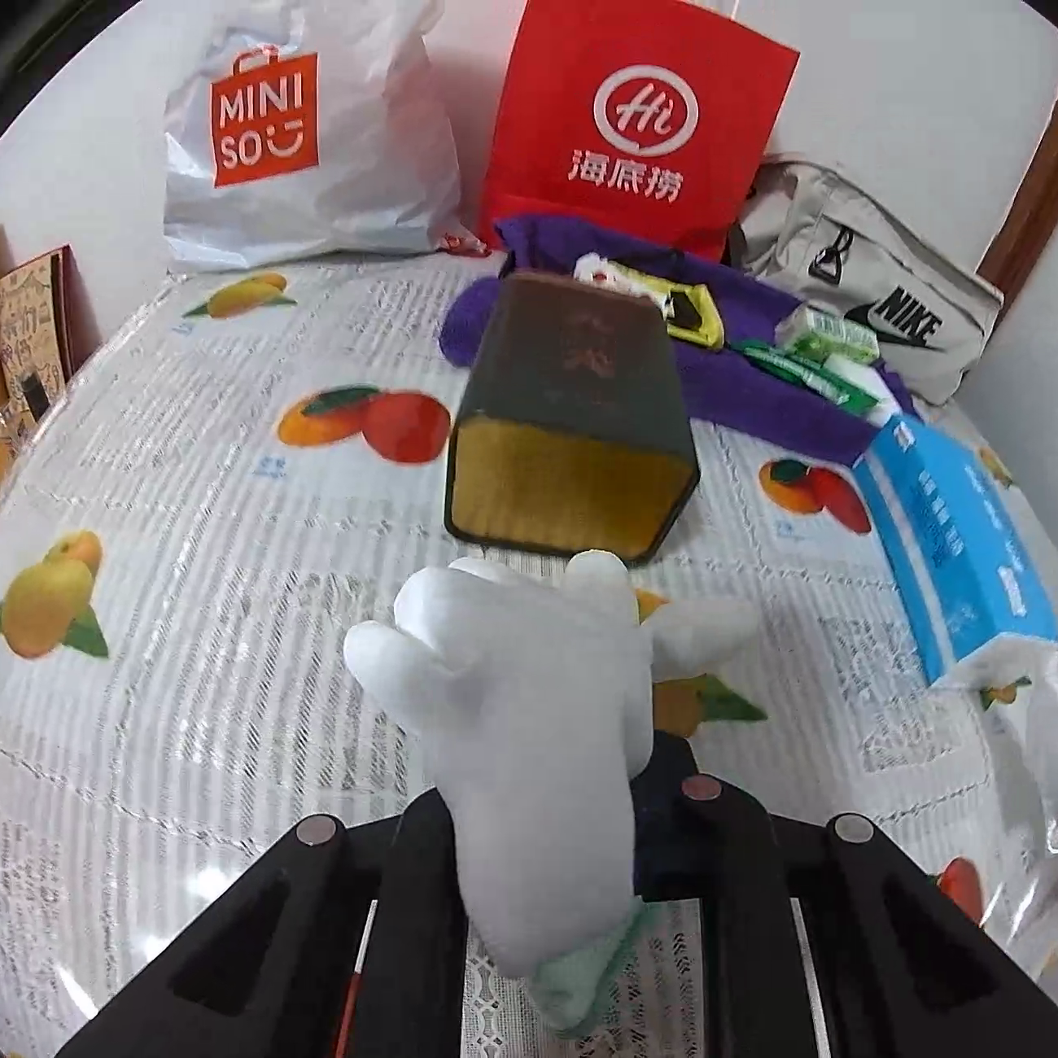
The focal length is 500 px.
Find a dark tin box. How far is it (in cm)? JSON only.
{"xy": [574, 432], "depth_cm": 14.5}
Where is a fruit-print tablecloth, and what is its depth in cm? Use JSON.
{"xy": [183, 505], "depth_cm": 16.0}
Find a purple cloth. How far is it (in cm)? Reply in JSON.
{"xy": [753, 383], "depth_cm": 25.7}
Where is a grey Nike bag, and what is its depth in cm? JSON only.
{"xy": [875, 286], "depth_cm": 36.6}
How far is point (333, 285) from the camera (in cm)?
27.8
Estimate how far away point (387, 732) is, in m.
0.138
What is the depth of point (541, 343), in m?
0.168
